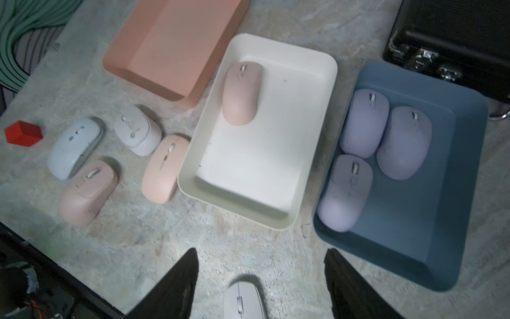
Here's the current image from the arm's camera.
Operator: Is the white tray at (245, 168) in line with the gripper's direction of pointing to within 1.8 inches? Yes or no?
Robot: No
Operator: For moving the black case at (449, 40) to the blue tray at (408, 233), state the direction in the image: up or down.
Robot: Down
Operator: Which side of the black case at (449, 40) is the white tray at (245, 168) on in the image, left or right?
Robot: Left
